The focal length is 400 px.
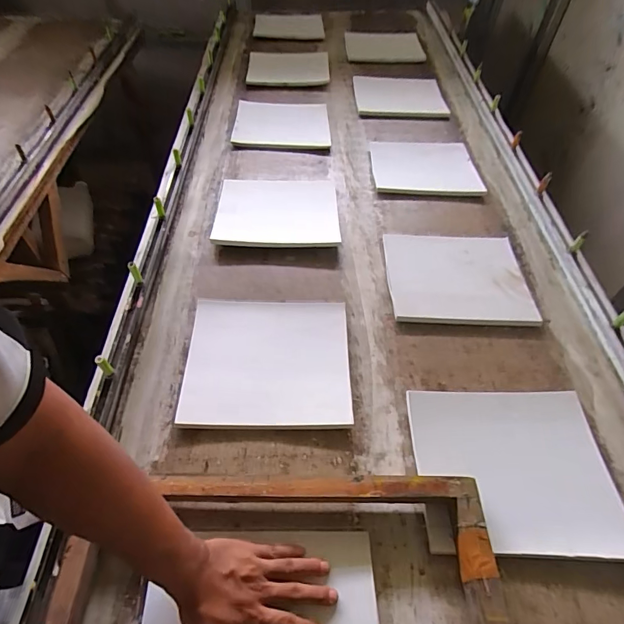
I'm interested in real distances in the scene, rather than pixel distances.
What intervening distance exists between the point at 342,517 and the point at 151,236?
23.85 inches

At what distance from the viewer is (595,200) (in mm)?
1255

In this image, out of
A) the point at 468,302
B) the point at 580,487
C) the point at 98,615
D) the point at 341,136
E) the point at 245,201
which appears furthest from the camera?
the point at 341,136

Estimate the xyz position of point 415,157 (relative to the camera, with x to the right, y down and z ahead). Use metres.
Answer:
(0.256, -0.386, 1.008)

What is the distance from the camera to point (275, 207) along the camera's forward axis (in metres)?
0.901

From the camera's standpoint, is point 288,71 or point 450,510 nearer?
point 450,510

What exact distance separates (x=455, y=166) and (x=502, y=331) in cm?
45.4

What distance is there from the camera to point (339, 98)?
1136 millimetres

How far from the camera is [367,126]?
109.0 centimetres

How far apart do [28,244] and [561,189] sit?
1615 mm

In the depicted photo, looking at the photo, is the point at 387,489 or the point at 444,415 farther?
the point at 444,415

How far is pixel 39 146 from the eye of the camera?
0.970 meters

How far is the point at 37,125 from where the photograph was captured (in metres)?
1.006

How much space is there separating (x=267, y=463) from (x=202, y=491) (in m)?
0.107

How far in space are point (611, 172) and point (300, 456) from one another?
3.986ft

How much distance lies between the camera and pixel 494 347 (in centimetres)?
71.3

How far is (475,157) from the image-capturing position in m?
1.037

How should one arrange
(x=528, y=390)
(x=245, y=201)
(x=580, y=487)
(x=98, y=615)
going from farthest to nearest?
1. (x=245, y=201)
2. (x=528, y=390)
3. (x=580, y=487)
4. (x=98, y=615)

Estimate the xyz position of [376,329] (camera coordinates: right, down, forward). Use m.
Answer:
(0.116, 0.031, 0.729)

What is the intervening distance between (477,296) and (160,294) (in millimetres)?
589

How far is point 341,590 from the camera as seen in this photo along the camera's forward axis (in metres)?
0.487

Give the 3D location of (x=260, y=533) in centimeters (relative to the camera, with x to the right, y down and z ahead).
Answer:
(-6.8, 28.6, 51.9)
